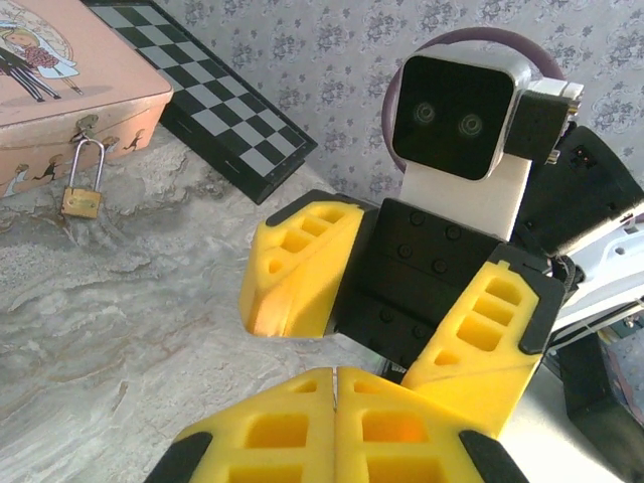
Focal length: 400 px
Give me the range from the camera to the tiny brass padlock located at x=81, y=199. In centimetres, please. about 36.0 centimetres
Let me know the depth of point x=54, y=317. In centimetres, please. about 30.7 centimetres
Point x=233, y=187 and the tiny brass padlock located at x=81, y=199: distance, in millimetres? about 203 millimetres
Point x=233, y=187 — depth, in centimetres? about 53.2 centimetres
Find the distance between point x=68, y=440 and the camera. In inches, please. about 10.5 inches
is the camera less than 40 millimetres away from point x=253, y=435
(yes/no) no
